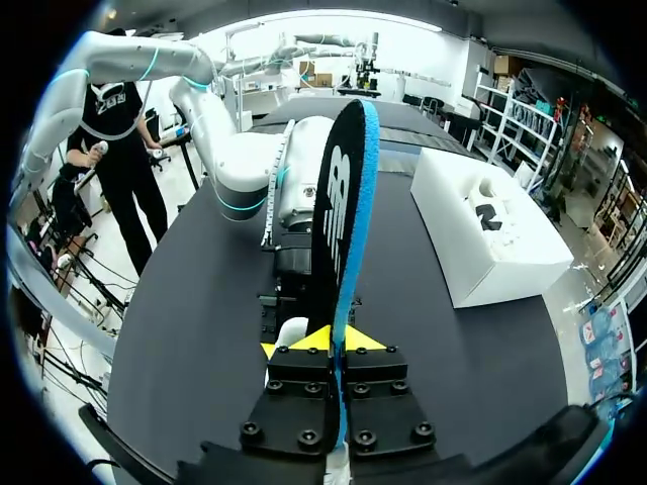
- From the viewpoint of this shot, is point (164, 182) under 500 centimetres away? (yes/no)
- Yes
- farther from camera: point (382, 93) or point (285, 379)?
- Point (382, 93)
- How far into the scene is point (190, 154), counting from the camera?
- About 284 centimetres
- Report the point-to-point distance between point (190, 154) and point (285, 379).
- About 420 centimetres
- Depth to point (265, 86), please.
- About 308 centimetres
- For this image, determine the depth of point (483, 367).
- About 26 centimetres
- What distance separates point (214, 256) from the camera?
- About 40 centimetres
